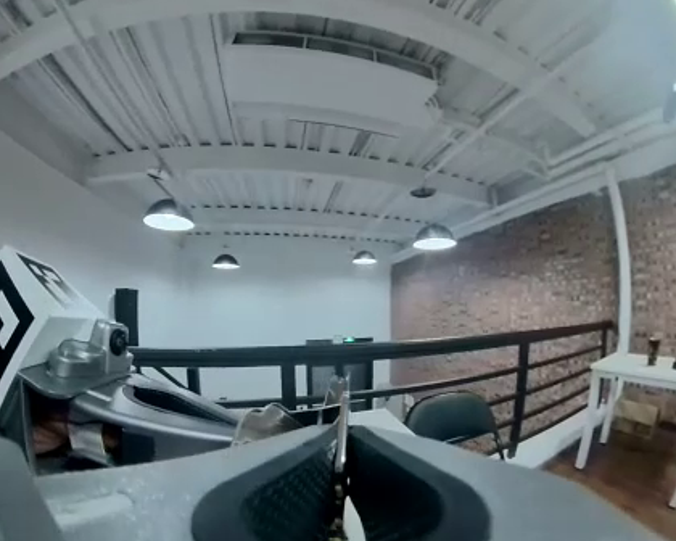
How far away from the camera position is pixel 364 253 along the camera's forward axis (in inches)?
209.86

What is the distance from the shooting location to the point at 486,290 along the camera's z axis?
3.486 meters

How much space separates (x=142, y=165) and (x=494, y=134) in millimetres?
3754

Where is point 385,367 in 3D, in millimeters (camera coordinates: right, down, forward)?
(1420, 2902, 6823)

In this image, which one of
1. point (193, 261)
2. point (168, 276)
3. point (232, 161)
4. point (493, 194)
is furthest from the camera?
point (193, 261)

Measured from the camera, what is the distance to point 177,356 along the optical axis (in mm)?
787

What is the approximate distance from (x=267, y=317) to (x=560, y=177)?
6.021 metres

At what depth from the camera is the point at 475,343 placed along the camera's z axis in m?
1.089

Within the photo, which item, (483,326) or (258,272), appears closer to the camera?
(483,326)

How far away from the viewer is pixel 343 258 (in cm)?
640.4

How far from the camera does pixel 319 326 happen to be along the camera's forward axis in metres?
6.074

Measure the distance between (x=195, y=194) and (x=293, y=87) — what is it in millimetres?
2946

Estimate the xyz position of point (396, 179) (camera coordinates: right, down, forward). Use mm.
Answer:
(734, -1167, 3009)

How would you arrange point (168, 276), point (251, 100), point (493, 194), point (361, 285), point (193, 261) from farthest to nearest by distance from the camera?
1. point (361, 285)
2. point (193, 261)
3. point (168, 276)
4. point (493, 194)
5. point (251, 100)

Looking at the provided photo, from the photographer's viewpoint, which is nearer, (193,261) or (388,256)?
(193,261)

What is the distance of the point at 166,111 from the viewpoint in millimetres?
1936

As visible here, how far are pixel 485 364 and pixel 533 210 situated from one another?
2.444 meters

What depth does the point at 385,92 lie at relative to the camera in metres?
1.584

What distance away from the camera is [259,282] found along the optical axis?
19.101 feet

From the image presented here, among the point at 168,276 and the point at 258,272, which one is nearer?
the point at 168,276

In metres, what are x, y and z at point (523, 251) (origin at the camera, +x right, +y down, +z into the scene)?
(2.522, -0.318, 2.850)

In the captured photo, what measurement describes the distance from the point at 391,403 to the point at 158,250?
659.9cm

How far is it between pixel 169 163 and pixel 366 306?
5275 millimetres
